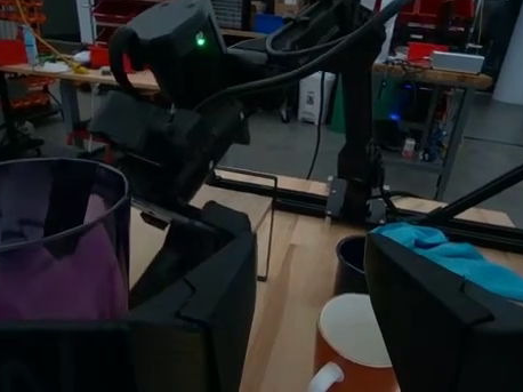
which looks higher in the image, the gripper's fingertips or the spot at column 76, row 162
the spot at column 76, row 162

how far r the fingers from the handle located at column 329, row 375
26.8 centimeters

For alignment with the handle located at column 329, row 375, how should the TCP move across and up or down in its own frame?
3.0 centimeters right / 21.4 centimeters down

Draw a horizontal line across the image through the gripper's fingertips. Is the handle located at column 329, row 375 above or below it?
below

